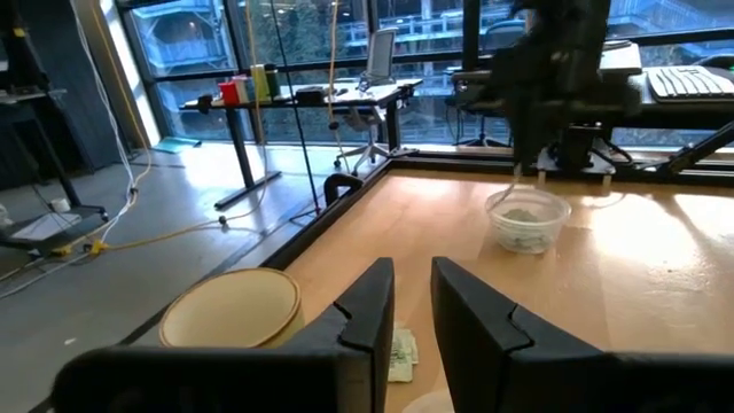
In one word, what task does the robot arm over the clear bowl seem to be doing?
Scooping

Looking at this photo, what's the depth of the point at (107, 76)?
158.4 inches

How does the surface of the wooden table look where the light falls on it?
It looks smooth and shiny, with bright patches of reflected light.

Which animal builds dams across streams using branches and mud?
The beaver

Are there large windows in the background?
Yes, behind the desks.

